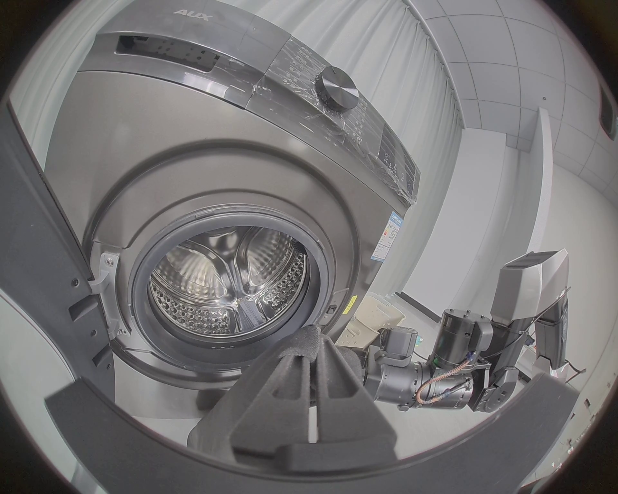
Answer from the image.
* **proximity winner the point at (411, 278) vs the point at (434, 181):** point at (434, 181)
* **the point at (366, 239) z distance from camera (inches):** 12
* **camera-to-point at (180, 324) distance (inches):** 11
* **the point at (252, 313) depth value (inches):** 20
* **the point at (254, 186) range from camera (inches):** 7
